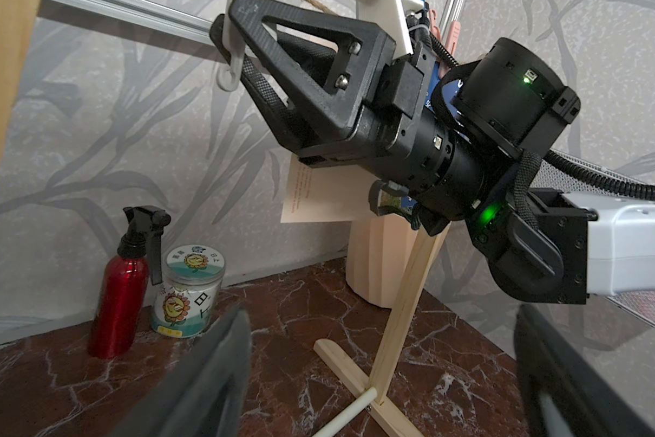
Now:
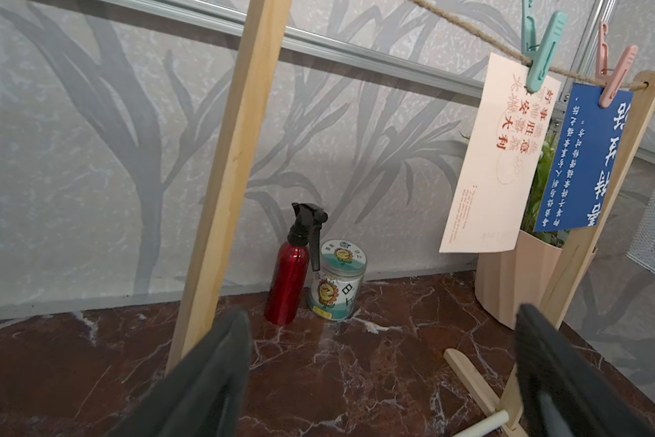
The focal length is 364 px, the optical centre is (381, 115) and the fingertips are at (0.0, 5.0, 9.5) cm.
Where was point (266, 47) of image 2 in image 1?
out of view
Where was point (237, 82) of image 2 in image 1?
out of view
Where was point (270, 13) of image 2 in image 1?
out of view
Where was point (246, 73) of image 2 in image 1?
out of view
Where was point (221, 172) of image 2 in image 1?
out of view
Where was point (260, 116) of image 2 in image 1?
[17, 74]
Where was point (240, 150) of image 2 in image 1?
out of view
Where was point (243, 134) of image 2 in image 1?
out of view
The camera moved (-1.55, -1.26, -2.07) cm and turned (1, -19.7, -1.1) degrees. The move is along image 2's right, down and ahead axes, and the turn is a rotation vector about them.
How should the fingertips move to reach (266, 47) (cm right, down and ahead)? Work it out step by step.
Match in image 1: out of view, so can't triangulate
Estimated depth: about 16.5 cm
Right of the camera: about -5.2 cm
Down from the camera: about -2.9 cm
From the fingertips = (right, down, depth) - fingertips = (-5.2, -2.9, 16.5) - (0.0, 5.0, 9.5) = (-5.2, -7.9, 7.0) cm
Between the fingers? no
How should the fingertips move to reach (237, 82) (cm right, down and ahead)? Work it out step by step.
Match in image 1: out of view, so can't triangulate
Estimated depth: about 17.6 cm
Right of the camera = (x - centre x) * depth / focal length = (237 - 381) * 17.6 / 364 = -7.0 cm
Down from the camera = (y - centre y) * depth / focal length = (82 - 115) * 17.6 / 364 = -1.6 cm
From the fingertips = (right, down, depth) - fingertips = (-7.0, -1.6, 17.6) - (0.0, 5.0, 9.5) = (-7.0, -6.6, 8.1) cm
Between the fingers? no
